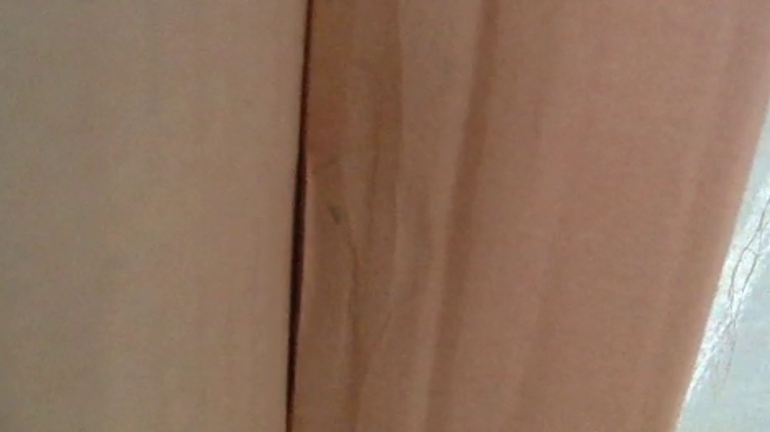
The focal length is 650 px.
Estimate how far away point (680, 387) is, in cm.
6.2
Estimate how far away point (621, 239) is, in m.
0.057
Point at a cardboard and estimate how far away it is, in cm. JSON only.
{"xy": [541, 64], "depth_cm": 5.3}
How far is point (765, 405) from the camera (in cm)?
16.8
